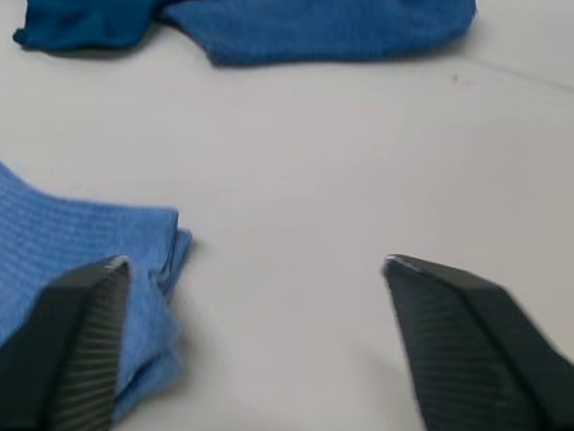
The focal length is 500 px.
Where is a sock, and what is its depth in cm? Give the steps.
Pixel: (388, 16)
Edges: (182, 29), (475, 10)
Apparent size = √((475 − 182)² + (29 − 10)²) = 294 px
Real size ≈ 15.6 cm
Depth = focal length × real size / apparent size = 500 × 15.6 / 294 = 26.5 cm
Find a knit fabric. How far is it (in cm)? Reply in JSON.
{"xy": [104, 9], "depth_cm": 29.4}
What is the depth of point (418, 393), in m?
0.089
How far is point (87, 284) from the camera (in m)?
0.081
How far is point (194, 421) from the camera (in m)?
0.134
